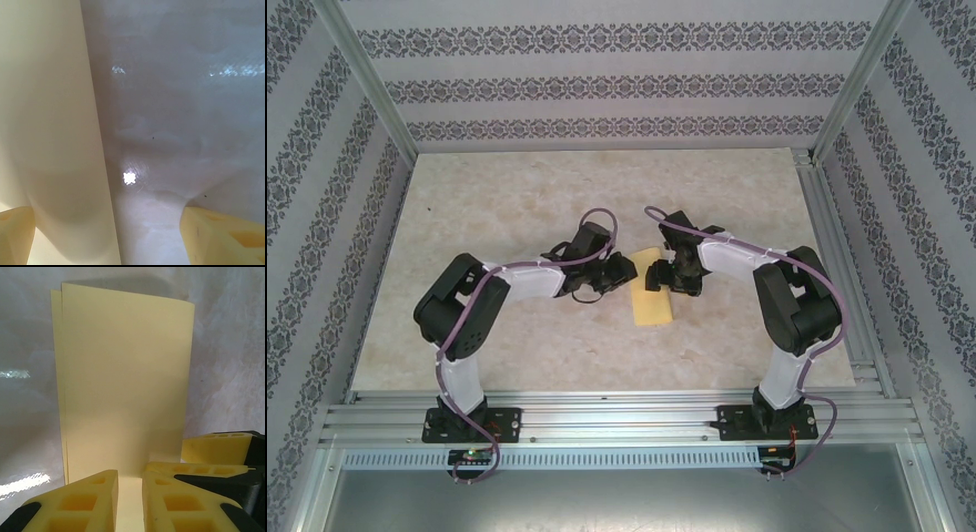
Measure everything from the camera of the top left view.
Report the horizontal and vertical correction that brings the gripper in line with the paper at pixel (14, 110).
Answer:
Left 3.6cm / up 4.5cm.
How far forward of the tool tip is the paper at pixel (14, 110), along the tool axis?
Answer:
0.9cm.
